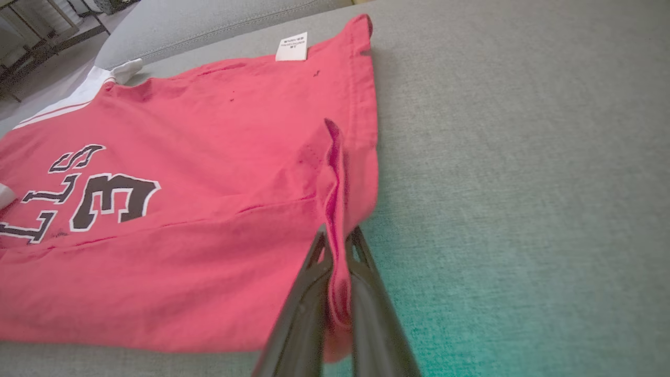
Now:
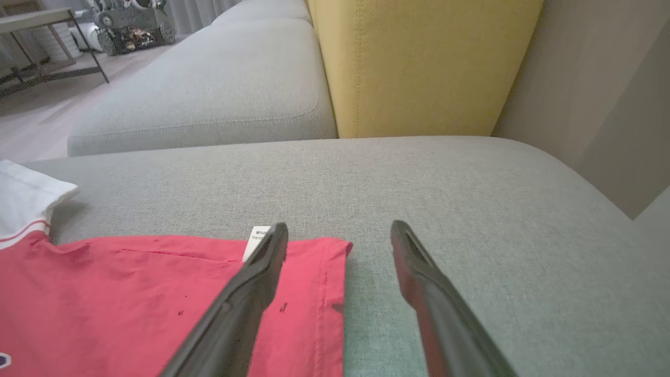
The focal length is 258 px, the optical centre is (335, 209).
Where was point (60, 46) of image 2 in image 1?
[60, 15]
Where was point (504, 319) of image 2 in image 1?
[578, 103]
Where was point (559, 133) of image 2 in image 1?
out of view
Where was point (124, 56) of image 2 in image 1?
[122, 11]
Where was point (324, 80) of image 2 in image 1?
out of view
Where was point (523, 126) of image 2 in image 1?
out of view
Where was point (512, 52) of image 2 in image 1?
out of view
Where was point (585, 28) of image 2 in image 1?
out of view
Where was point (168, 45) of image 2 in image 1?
out of view
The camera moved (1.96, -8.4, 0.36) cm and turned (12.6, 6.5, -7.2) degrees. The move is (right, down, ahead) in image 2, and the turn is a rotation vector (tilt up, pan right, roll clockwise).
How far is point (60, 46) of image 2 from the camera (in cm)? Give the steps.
Same point in image 1: (60, 15)
Lens distortion: too large to triangulate
Estimated depth ~ 218.8 cm
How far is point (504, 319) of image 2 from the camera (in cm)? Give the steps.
Same point in image 1: (578, 103)
Lens distortion: too large to triangulate
Estimated depth ~ 17.0 cm
